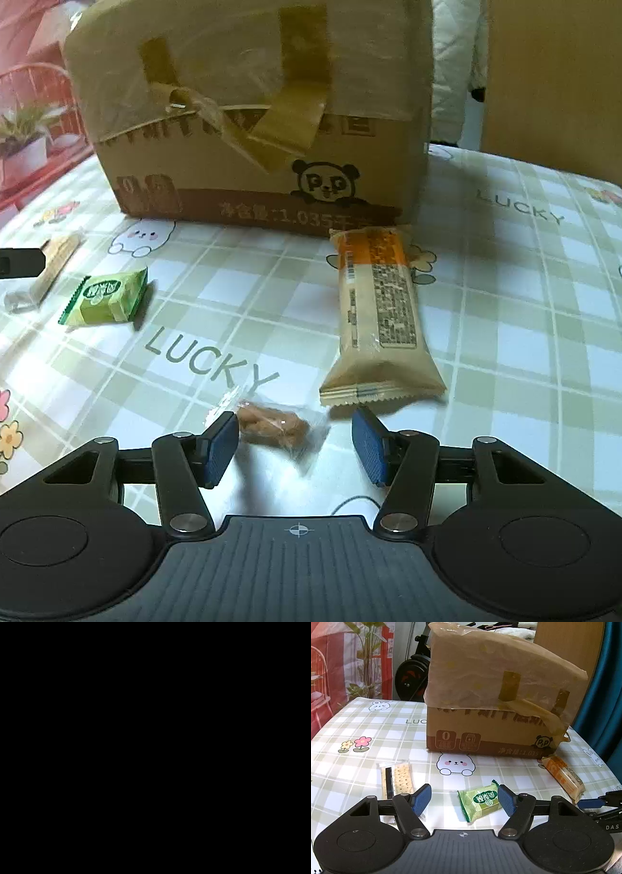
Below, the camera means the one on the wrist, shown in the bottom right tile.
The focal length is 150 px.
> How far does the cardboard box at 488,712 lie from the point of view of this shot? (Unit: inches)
Approx. 9.8in
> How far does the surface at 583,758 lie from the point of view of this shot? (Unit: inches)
Approx. 14.8in
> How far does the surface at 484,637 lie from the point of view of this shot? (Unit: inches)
Approx. 6.7in
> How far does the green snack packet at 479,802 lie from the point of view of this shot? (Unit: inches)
Approx. 8.2in
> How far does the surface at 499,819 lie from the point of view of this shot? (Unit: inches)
Approx. 8.1in
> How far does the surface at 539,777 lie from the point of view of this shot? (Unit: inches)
Approx. 11.4in
